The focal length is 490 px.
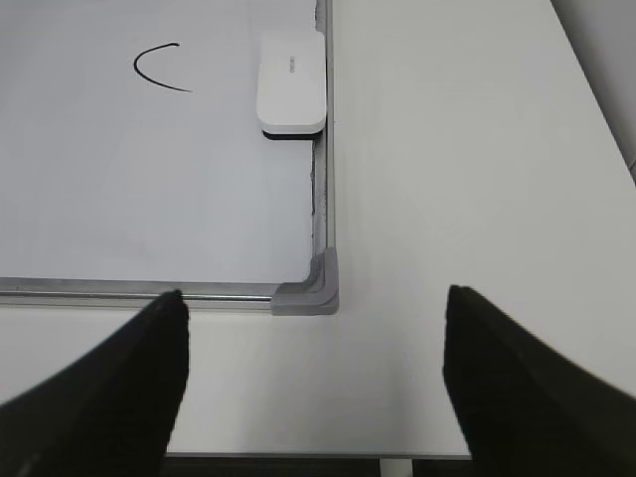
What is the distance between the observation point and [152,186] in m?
0.398

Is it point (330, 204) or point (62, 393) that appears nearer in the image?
point (62, 393)

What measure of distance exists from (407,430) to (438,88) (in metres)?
0.328

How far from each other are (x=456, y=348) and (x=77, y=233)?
33.6 cm

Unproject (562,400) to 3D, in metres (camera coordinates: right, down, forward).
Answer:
(0.036, 0.027, 0.073)

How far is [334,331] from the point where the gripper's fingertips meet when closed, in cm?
22.4

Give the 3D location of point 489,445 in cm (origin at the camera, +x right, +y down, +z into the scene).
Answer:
(3.3, 4.4, 9.6)

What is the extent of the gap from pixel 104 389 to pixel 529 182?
16.18 inches

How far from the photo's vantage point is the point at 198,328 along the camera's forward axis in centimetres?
33.6

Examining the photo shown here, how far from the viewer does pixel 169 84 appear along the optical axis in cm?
47.1

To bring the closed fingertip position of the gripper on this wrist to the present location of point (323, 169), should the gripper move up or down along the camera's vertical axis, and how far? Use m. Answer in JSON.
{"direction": "up", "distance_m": 0.069}

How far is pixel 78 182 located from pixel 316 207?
0.195 meters

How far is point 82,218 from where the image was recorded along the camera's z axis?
378 mm

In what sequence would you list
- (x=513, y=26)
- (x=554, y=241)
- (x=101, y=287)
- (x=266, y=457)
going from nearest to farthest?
(x=266, y=457) → (x=101, y=287) → (x=554, y=241) → (x=513, y=26)

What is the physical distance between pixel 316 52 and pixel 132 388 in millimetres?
423

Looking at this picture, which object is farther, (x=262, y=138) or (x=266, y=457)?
(x=262, y=138)

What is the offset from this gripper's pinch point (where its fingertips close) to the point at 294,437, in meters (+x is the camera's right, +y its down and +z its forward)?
(-0.014, 0.107, 0.178)

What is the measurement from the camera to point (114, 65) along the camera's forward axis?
0.484 meters

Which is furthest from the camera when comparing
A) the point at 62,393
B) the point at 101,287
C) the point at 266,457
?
the point at 101,287

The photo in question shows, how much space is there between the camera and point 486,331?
9.5 cm

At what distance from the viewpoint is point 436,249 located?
1.247 feet

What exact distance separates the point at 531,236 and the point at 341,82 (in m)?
0.232

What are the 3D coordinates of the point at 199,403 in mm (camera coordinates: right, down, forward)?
(-76, 115, 308)

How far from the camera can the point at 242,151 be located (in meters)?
0.423

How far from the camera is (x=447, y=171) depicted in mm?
428

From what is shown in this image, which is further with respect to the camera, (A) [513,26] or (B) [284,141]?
(A) [513,26]

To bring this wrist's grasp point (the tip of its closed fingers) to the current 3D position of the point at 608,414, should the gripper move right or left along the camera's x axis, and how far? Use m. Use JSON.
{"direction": "right", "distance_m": 0.042}
